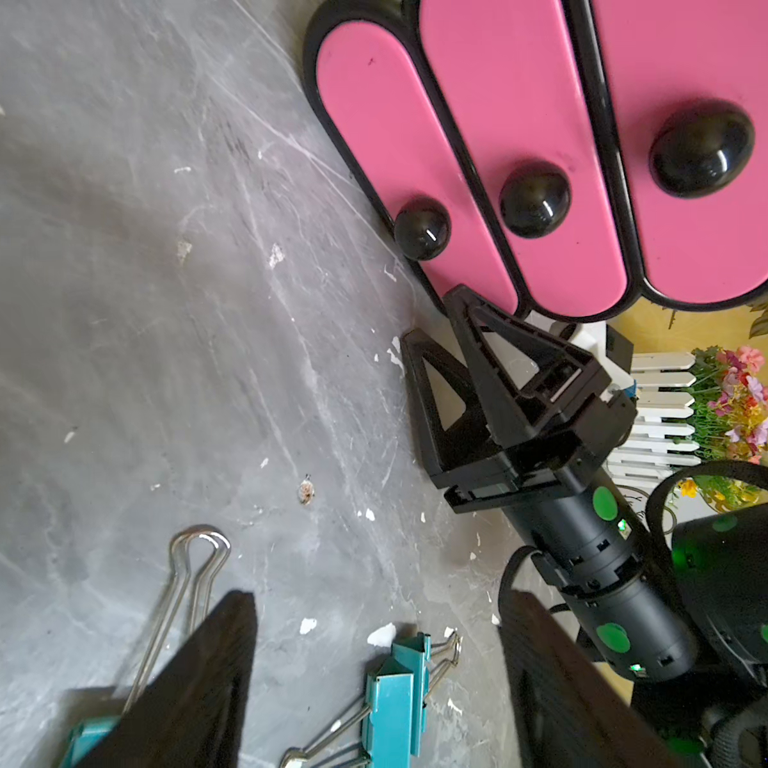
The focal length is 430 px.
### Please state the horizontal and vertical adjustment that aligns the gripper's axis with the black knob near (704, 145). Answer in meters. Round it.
Right by 0.12 m, up by 0.09 m.

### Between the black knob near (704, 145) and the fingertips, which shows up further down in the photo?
The fingertips.

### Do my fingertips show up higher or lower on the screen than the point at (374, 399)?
Lower.

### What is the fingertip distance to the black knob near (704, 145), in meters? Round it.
Roughly 0.18 m.

